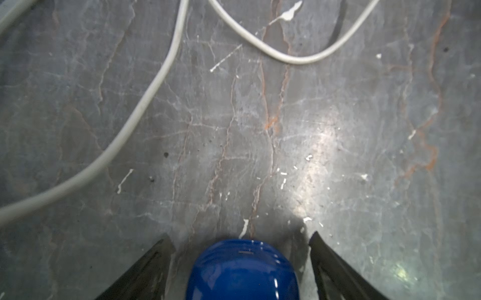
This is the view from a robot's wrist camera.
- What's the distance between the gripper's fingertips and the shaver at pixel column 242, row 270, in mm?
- 18 millimeters
